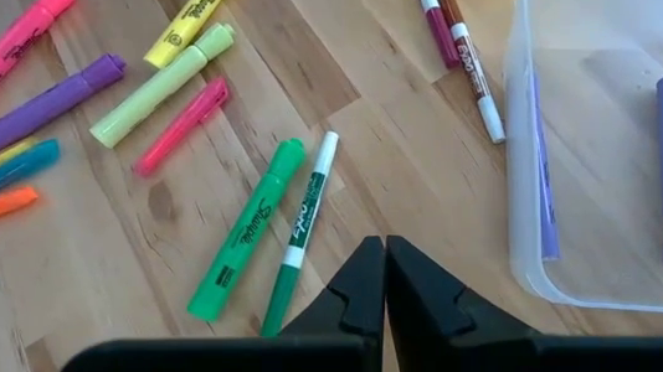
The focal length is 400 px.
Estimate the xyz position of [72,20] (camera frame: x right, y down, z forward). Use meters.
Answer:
(-0.209, -0.134, 0.331)

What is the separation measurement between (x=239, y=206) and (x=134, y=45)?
16.2cm

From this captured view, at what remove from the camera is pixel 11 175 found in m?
0.28

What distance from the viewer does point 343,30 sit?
11.61 inches

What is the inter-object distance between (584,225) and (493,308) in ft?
0.68

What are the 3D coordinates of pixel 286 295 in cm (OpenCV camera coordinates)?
(-2.6, 6.3, 23.3)

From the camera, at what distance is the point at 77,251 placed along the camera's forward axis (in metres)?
0.27

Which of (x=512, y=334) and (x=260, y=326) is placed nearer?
(x=512, y=334)

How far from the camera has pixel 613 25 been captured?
266 mm

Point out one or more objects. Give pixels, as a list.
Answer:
- clear bin (615,132)

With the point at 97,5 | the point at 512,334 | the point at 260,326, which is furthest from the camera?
the point at 97,5

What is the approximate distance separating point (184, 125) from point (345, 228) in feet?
0.43

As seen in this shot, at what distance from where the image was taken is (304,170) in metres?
0.26

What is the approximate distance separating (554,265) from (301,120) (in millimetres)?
182

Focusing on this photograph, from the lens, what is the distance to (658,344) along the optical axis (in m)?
0.03

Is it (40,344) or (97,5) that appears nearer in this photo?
(40,344)

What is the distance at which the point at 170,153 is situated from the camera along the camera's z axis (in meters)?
0.28

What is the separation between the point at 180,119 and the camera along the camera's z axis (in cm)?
27.9
